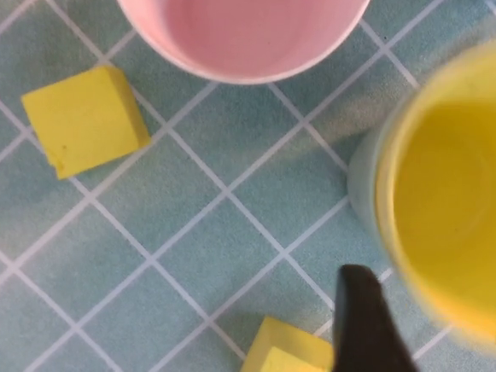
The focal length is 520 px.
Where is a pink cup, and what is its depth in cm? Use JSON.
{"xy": [232, 22], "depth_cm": 23.1}
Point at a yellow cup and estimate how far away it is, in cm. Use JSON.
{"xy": [435, 167], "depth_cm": 23.1}
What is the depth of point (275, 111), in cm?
23.6
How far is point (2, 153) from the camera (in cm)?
23.4
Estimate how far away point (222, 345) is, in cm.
24.6
